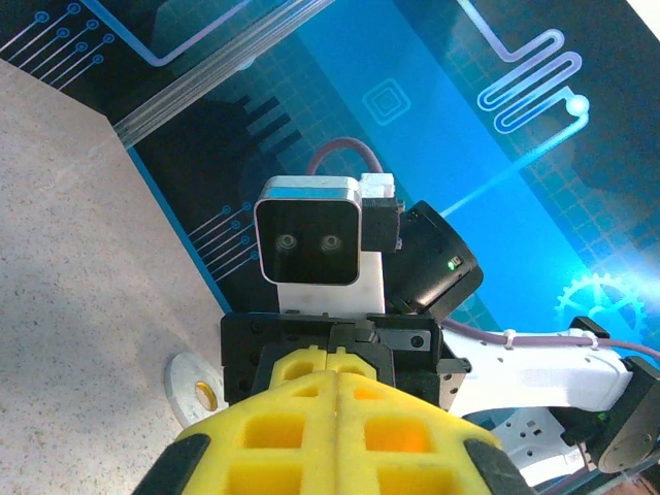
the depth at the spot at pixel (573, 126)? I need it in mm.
The camera is 737 millimeters from the spot at pixel (573, 126).
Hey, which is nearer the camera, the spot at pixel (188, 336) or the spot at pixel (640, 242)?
The spot at pixel (188, 336), by the look of it.
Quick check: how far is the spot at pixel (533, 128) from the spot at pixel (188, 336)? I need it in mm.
About 703 millimeters.
